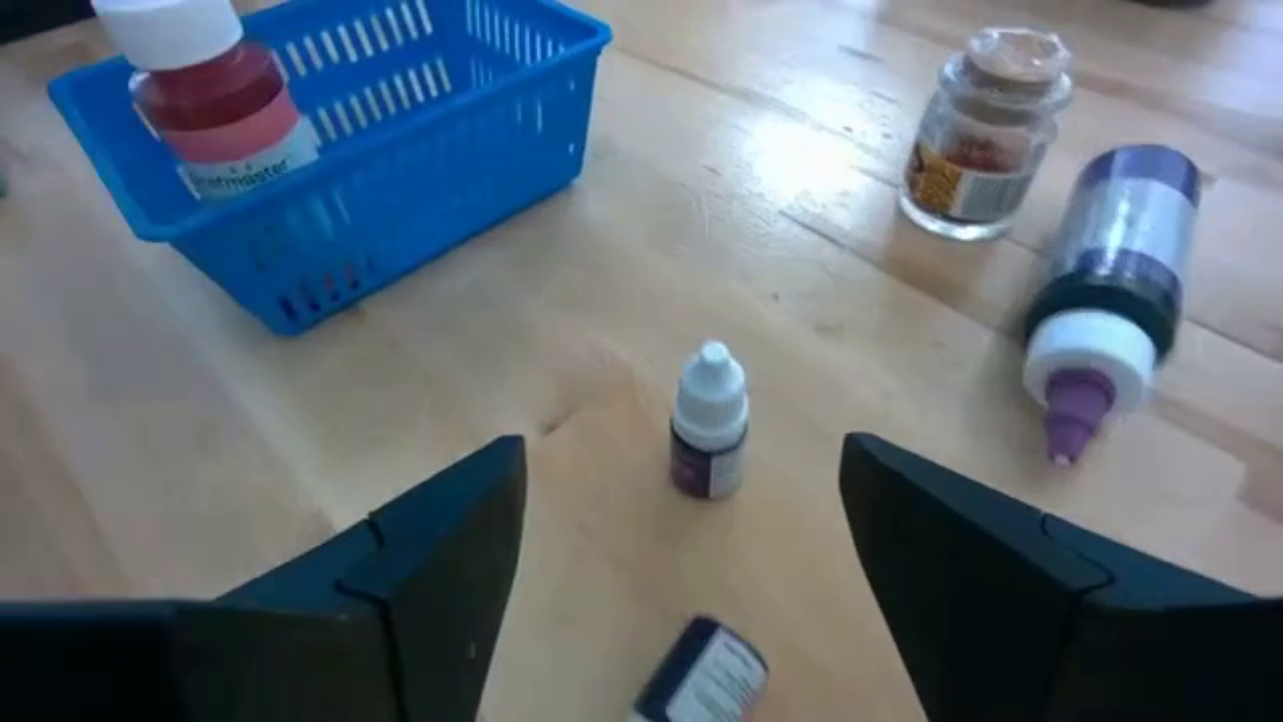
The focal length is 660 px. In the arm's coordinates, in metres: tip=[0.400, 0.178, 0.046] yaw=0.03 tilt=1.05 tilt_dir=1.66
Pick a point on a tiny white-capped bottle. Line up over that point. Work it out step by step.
Tiny white-capped bottle: pixel (706, 420)
Going straight down, the gripper lands at: (708, 593)
Error right in the image: about 0.002 m
Error up in the image: about 0.028 m
Image right, in the arm's axes = (cos(yaw), sin(yaw)) = (cos(0.03), sin(0.03)) = (1.000, 0.030)
Image up, in the arm's axes = (-sin(yaw), cos(yaw)) = (-0.030, 1.000)
Move = error right * image right + error up * image up = 0.002 * (1.000, 0.030) + 0.028 * (-0.030, 1.000) = (0.001, 0.028) m
Goal = tip + move = (0.400, 0.178) + (0.001, 0.028) = (0.401, 0.206) m
Distance to move = sqrt(0.001^2 + 0.028^2) = 0.028 m
Lined up before the move (within 0.02 m)? 0.028 >= 0.02, so no
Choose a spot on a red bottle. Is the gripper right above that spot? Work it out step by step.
Red bottle: pixel (201, 91)
Going straight down, the gripper lands at: (708, 593)
Error right in the image: about -0.115 m
Error up in the image: about 0.096 m
Image right, in the arm's axes = (cos(yaw), sin(yaw)) = (cos(0.03), sin(0.03)) = (1.000, 0.030)
Image up, in the arm's axes = (-sin(yaw), cos(yaw)) = (-0.030, 1.000)
Move = error right * image right + error up * image up = -0.115 * (1.000, 0.030) + 0.096 * (-0.030, 1.000) = (-0.118, 0.093) m
Goal = tip + move = (0.400, 0.178) + (-0.118, 0.093) = (0.282, 0.271) m
Distance to move = sqrt((-0.118)^2 + 0.093^2) = 0.150 m
Lined up (within 0.02 m)? 0.150 >= 0.02, so no
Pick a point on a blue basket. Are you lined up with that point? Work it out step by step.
Blue basket: pixel (430, 149)
Going straight down, the gripper lands at: (708, 593)
Error right in the image: about -0.074 m
Error up in the image: about 0.119 m
Image right, in the arm's axes = (cos(yaw), sin(yaw)) = (cos(0.03), sin(0.03)) = (1.000, 0.030)
Image up, in the arm's axes = (-sin(yaw), cos(yaw)) = (-0.030, 1.000)
Move = error right * image right + error up * image up = -0.074 * (1.000, 0.030) + 0.119 * (-0.030, 1.000) = (-0.078, 0.117) m
Goal = tip + move = (0.400, 0.178) + (-0.078, 0.117) = (0.322, 0.295) m
Distance to move = sqrt((-0.078)^2 + 0.117^2) = 0.141 m
Lined up (within 0.02 m)? 0.141 >= 0.02, so no
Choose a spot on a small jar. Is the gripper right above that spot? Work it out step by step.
Small jar: pixel (983, 133)
Going straight down, the gripper lands at: (708, 593)
Error right in the image: about 0.094 m
Error up in the image: about 0.126 m
Image right, in the arm's axes = (cos(yaw), sin(yaw)) = (cos(0.03), sin(0.03)) = (1.000, 0.030)
Image up, in the arm's axes = (-sin(yaw), cos(yaw)) = (-0.030, 1.000)
Move = error right * image right + error up * image up = 0.094 * (1.000, 0.030) + 0.126 * (-0.030, 1.000) = (0.090, 0.129) m
Goal = tip + move = (0.400, 0.178) + (0.090, 0.129) = (0.490, 0.307) m
Distance to move = sqrt(0.090^2 + 0.129^2) = 0.157 m
Lined up (within 0.02 m)? 0.157 >= 0.02, so no
